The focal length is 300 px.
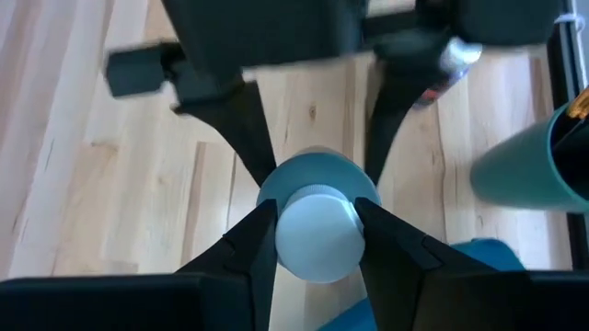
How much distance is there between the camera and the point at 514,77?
35.1cm

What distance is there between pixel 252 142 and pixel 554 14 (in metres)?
0.128

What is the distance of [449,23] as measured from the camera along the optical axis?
0.112 meters

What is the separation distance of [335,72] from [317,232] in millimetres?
299

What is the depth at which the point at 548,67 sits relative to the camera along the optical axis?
13.89 inches

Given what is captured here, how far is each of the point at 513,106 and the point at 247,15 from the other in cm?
38.1

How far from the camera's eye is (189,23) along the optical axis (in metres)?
0.076

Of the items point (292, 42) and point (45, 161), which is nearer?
point (292, 42)

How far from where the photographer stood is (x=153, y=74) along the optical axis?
5.11 inches

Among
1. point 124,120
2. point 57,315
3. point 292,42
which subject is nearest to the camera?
point 57,315

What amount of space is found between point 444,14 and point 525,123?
30.6 cm

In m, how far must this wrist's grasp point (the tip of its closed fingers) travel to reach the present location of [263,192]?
0.025

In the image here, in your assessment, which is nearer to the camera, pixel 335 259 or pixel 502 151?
pixel 335 259

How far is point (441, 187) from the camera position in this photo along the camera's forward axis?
324 mm

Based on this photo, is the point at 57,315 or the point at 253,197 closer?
the point at 57,315

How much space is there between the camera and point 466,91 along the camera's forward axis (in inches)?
13.70

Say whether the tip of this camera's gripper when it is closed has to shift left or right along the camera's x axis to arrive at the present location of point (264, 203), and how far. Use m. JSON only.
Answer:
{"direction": "left", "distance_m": 0.020}

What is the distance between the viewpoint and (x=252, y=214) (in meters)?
0.091

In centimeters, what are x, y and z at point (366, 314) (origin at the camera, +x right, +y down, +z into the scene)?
(6.2, 12.5, 24.9)

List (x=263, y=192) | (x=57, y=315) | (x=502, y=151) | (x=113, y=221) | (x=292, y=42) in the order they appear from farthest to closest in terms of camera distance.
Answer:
(x=113, y=221), (x=502, y=151), (x=263, y=192), (x=292, y=42), (x=57, y=315)

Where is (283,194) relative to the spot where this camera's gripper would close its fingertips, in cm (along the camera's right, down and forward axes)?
(-1.4, -0.7, 0.5)

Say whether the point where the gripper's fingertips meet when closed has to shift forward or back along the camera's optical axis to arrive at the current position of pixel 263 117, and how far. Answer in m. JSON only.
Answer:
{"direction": "forward", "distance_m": 0.070}

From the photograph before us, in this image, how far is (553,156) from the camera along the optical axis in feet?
0.842

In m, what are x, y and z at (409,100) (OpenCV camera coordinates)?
(0.052, -0.028, 0.132)

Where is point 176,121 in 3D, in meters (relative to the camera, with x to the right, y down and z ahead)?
(-0.133, -0.049, 0.343)

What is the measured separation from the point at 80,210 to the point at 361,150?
1.026 feet

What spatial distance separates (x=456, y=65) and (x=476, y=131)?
0.118 metres
